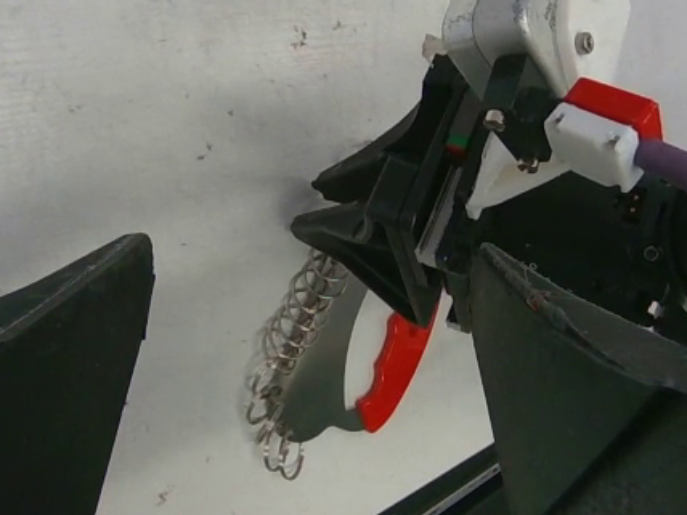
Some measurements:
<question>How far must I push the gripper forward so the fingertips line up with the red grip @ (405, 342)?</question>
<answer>7.5 centimeters</answer>
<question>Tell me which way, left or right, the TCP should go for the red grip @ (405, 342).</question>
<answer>right</answer>
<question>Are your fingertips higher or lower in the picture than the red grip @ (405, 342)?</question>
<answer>higher</answer>
